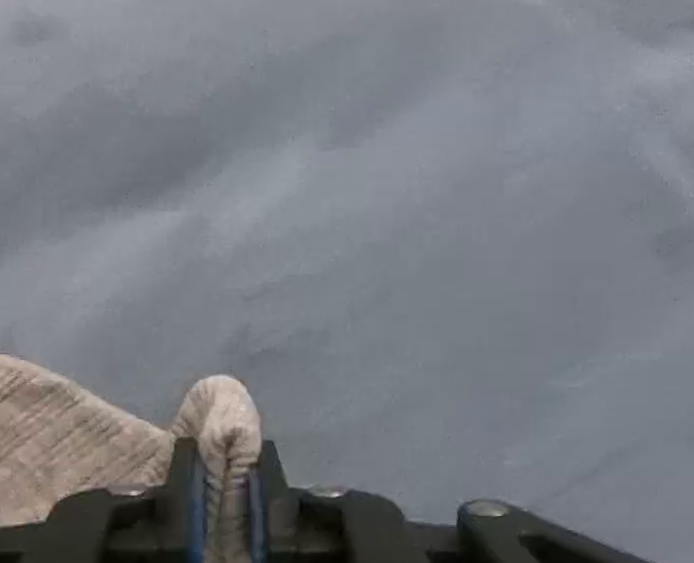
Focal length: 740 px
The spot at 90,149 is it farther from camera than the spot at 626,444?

yes

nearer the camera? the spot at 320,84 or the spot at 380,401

the spot at 380,401

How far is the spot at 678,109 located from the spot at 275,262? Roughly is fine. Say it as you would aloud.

seven inches

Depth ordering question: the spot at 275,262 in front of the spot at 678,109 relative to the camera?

yes

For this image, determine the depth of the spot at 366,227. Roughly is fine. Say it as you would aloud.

eight inches

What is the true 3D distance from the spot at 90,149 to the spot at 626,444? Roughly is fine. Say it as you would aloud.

seven inches

